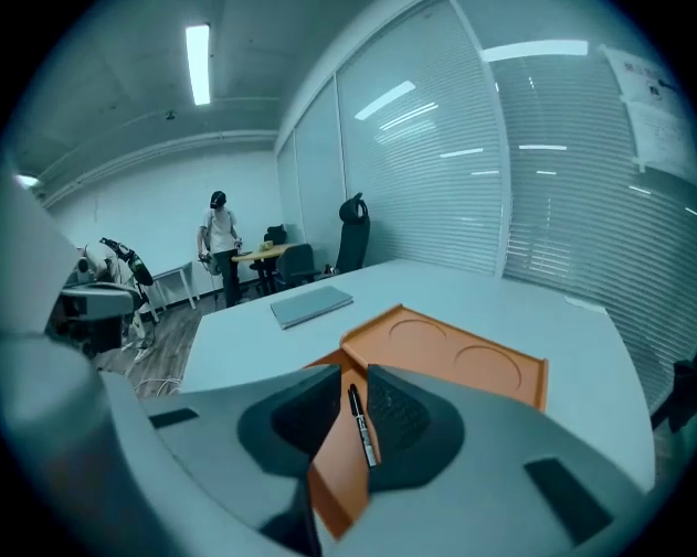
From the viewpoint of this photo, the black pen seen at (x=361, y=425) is 6.3 in away.
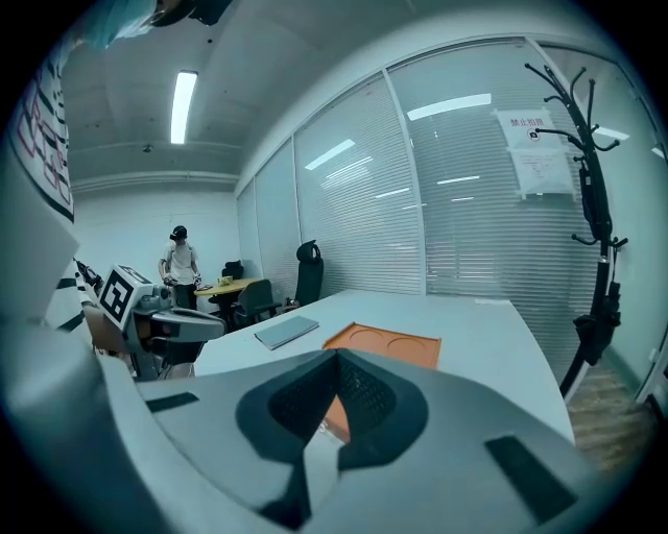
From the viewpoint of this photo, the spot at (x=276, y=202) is 70.2 in away.
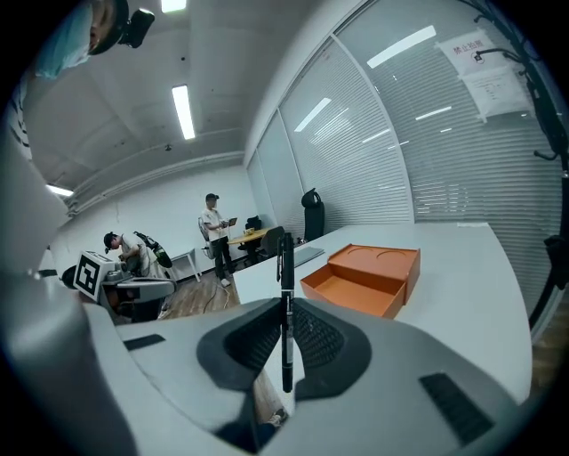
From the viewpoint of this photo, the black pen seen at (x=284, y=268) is 4.5 in away.
